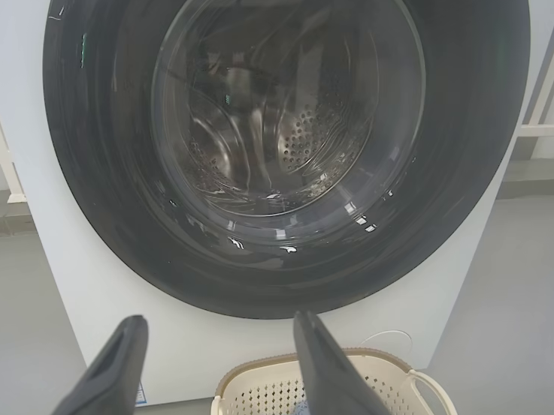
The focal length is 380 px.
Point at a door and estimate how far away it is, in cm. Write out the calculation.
Position in the image: (111, 206)
Edges: (57, 157), (502, 157)
Size in the image = 502 - 57 = 445 px
Physical size: about 46.3 cm
Distance from the camera = focal length * physical size / size in the image = 380 * 46.3 / 445 = 39.5 cm
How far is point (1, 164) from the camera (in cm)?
101.0
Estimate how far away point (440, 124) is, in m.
0.40
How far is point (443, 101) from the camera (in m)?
0.38
